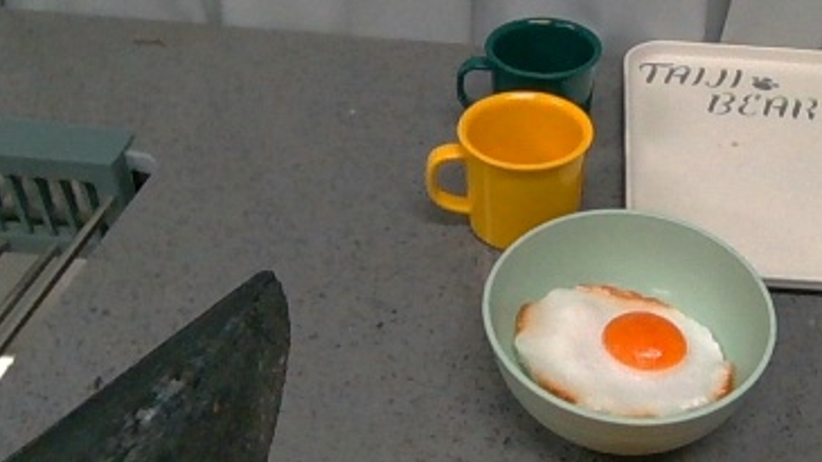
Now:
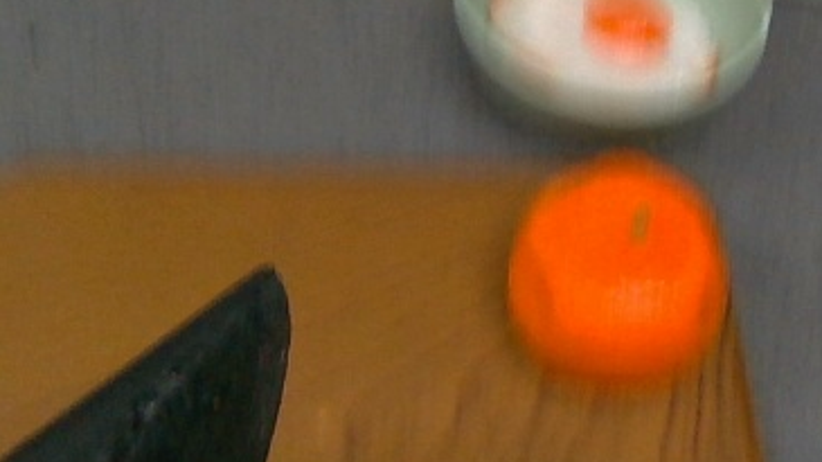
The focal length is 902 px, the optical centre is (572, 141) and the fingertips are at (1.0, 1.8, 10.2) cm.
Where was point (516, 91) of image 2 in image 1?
[543, 422]
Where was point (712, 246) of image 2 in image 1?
out of view
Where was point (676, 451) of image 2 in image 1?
out of view
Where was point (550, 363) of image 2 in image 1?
out of view
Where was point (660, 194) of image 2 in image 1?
out of view
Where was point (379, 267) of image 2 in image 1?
out of view
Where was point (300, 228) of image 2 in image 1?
out of view
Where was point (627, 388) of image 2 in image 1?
out of view
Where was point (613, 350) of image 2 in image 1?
out of view
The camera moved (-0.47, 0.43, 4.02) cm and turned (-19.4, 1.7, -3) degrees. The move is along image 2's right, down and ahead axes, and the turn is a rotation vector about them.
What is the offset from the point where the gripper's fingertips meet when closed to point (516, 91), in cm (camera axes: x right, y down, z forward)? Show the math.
Same point in image 1: (543, 422)
Lens distortion: small
Corrected for the turn = (543, 422) rotated by (19.4, -1.7, 3) degrees = (512, 106)
Parallax in y = 106 - 91 = 15 px
Pixels from centre = 106 - 141 = -35 px
Depth = (focal length × move down - pixels from centre × move ahead) / parallax = (902 × 0.43 - (-35) × 4.02) / 15 = (387.86 - (-140.7)) / 15 = 528.56 / 15 = 35.2 cm
Right of the camera = (x - centre x) × depth / focal length = (516 - 572) × 35.2 / 902 = -2.2 cm
Down from the camera = (y - centre y) × depth / focal length = (91 - 141) × 35.2 / 902 = -2.0 cm
Offset = (right, down, depth) - fingertips = (-2.2, -2.0, 35.2) - (1.0, 1.8, 10.2) = (-3.2, -3.8, 25.0) cm
Would closing now pinch that exact spot? no
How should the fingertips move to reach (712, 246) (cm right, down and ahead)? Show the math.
Same point in image 1: out of view, so can't triangulate
Estimated depth ≈ 30.1 cm
Right of the camera = (x - centre x) × depth / focal length = (712 - 572) × 30.1 / 902 = 4.7 cm
Down from the camera = (y - centre y) × depth / focal length = (246 - 141) × 30.1 / 902 = 3.5 cm
Offset = (right, down, depth) - fingertips = (4.7, 3.5, 30.1) - (1.0, 1.8, 10.2) = (3.7, 1.7, 19.9) cm
Would closing now pinch that exact spot? no
